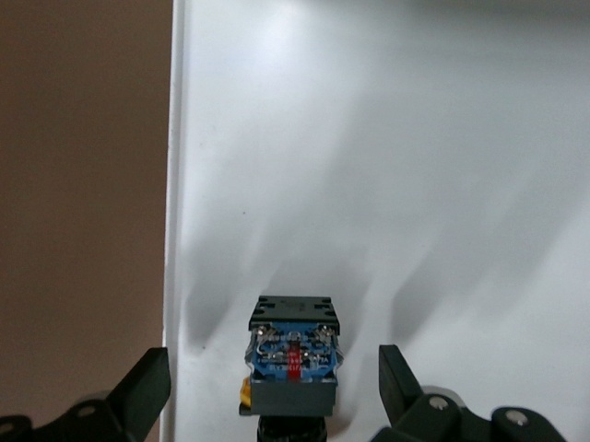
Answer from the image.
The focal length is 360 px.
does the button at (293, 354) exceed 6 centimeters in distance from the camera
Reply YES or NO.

YES

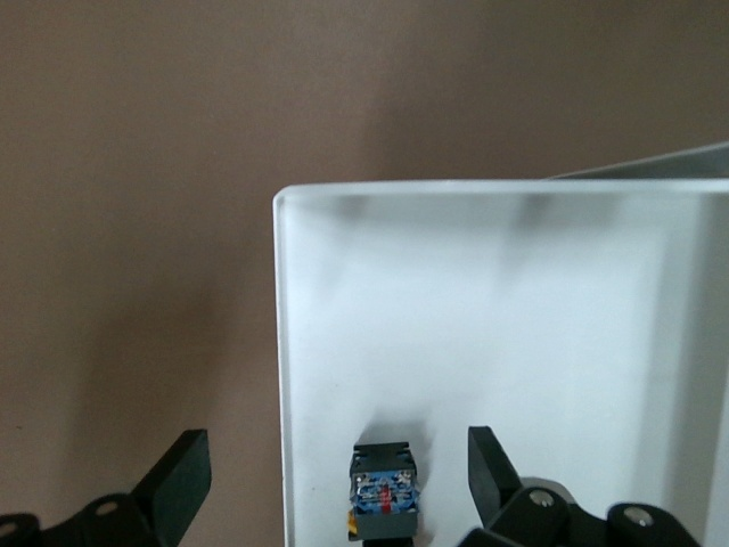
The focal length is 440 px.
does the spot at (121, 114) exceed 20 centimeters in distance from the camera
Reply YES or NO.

YES

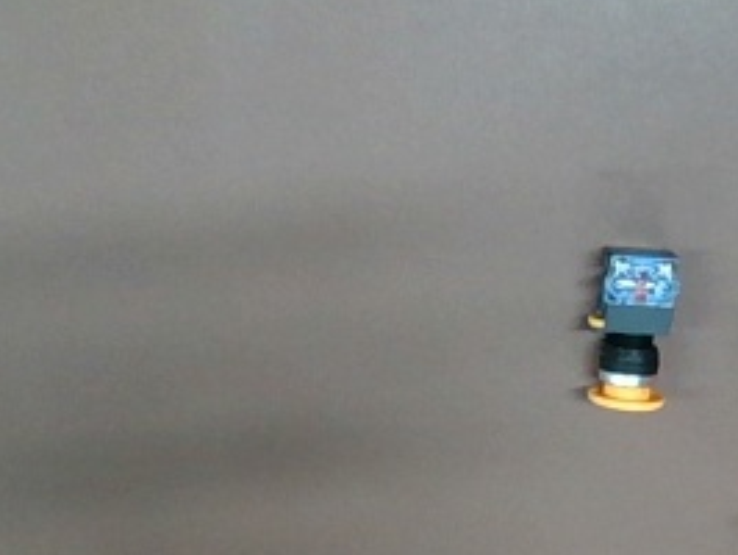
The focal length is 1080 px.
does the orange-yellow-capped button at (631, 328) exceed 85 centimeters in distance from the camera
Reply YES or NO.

NO

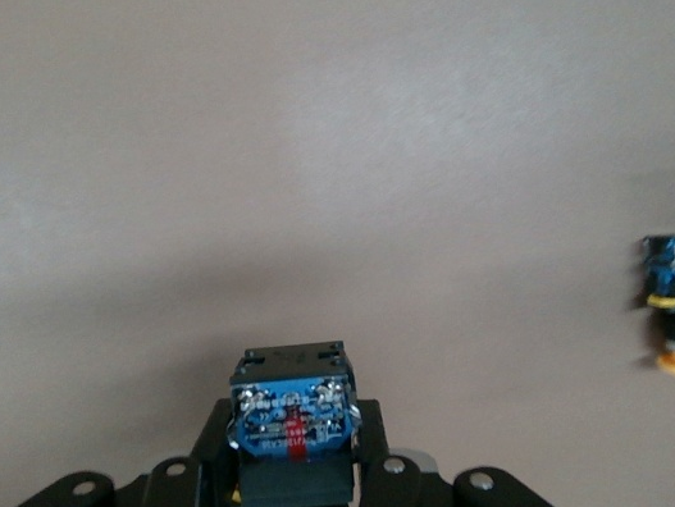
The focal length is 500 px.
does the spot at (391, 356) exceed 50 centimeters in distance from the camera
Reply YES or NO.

NO

